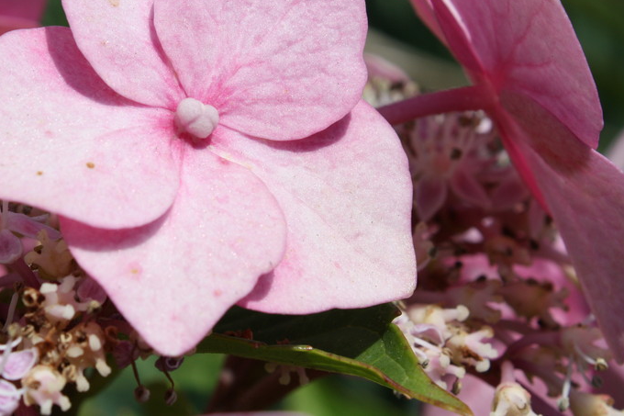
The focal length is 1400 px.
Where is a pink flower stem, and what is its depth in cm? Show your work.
Pixel: (436, 104)
Edges: (381, 114), (486, 95)
Size in the image = √((486 − 381)² + (114 − 95)²) = 107 px
Actual size ≈ 1.0 cm
Distance = focal length × actual size / size in the image = 1400 × 1.0 / 107 = 13.1 cm
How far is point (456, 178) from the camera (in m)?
0.139
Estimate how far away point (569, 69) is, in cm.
11.4
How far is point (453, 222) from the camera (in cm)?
14.0
